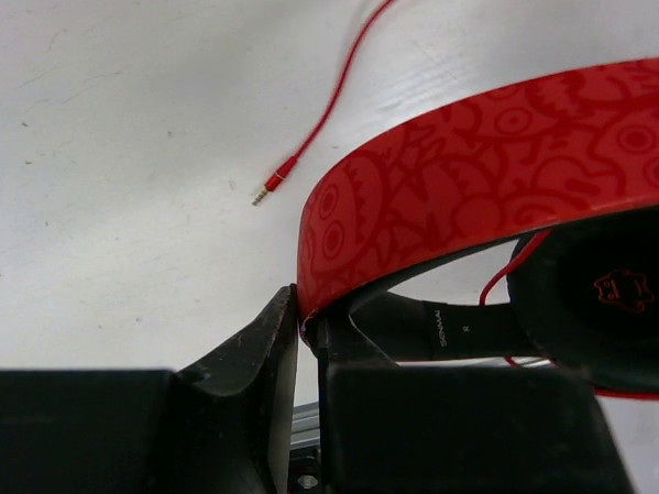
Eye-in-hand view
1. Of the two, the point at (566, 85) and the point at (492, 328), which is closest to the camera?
The point at (566, 85).
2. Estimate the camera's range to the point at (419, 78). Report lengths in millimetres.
Approximately 225 mm.
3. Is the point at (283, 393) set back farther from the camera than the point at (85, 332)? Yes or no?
No.
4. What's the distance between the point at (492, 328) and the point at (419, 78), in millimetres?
Approximately 131 mm.
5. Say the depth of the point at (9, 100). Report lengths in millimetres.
Approximately 241 mm.
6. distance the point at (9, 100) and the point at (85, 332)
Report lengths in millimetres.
Approximately 180 mm.
